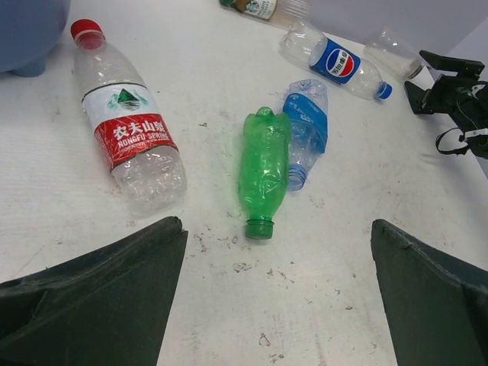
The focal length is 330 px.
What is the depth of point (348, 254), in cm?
44.9
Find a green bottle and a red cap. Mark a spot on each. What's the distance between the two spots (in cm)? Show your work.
Green bottle: at (268, 127), depth ~ 40.1 cm
Red cap: at (83, 26), depth ~ 36.1 cm
Gap in the image plane ~ 22.9 cm
Depth gap = 40.1 - 36.1 = 4.0 cm
Straight-line distance = sqrt(gap in the image plane**2 + depth gap**2) = sqrt(22.9**2 + 4.0**2) = 23.2 cm
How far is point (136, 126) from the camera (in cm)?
32.4
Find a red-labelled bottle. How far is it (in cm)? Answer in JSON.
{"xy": [139, 149], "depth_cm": 31.9}
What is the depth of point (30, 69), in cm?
34.2
